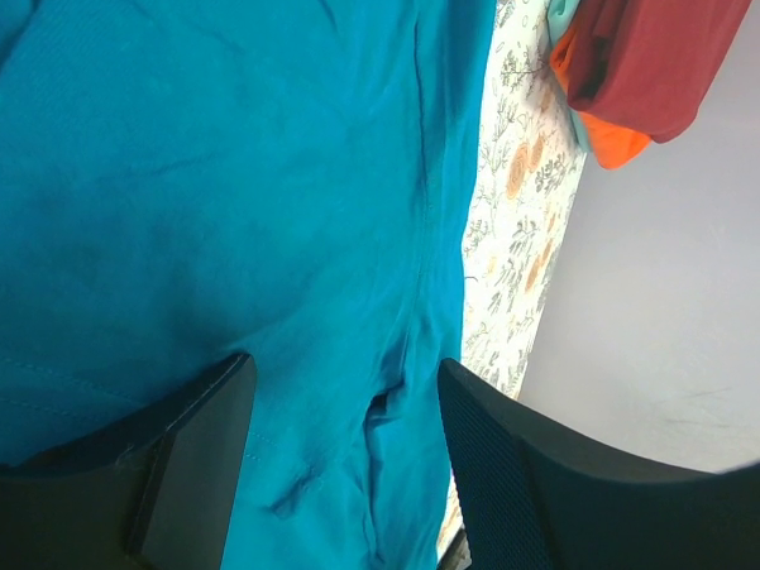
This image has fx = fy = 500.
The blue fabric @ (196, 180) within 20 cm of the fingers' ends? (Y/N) Y
